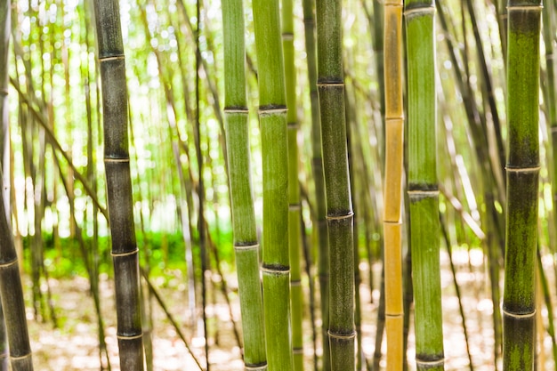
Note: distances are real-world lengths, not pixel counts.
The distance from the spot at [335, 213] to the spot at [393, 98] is 0.22 meters.
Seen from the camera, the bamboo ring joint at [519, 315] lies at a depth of 1.33 meters.
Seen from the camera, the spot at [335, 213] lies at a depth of 1.46 meters.
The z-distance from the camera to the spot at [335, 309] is 1.49 meters.
